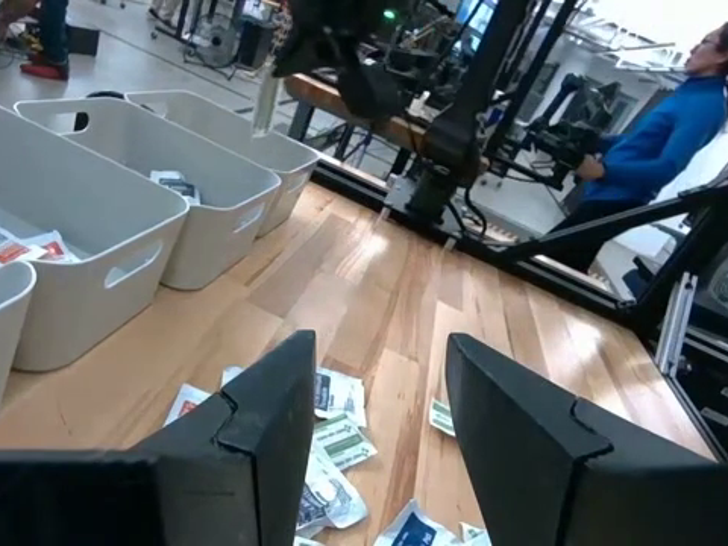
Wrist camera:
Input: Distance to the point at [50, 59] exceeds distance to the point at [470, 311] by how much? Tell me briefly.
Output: The front-to-back separation from the point at [470, 311] back to the point at [50, 59] is 2559 millimeters.
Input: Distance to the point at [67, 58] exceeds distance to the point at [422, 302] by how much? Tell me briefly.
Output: The front-to-back separation from the point at [422, 302] back to the point at [67, 58] is 2572 millimeters.
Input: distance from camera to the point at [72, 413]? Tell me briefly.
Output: The range from the camera to the point at [72, 413] is 261 millimeters.
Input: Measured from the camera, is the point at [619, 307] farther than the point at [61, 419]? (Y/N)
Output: Y
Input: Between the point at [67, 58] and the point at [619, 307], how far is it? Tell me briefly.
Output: Going straight from the point at [619, 307] to the point at [67, 58] covers 3638 millimeters.
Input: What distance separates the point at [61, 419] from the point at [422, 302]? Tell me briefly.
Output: The point at [422, 302] lies at a distance from the point at [61, 419] of about 383 millimeters.
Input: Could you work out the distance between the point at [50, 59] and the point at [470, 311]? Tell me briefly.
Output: Going straight from the point at [50, 59] to the point at [470, 311] covers 3687 millimeters.
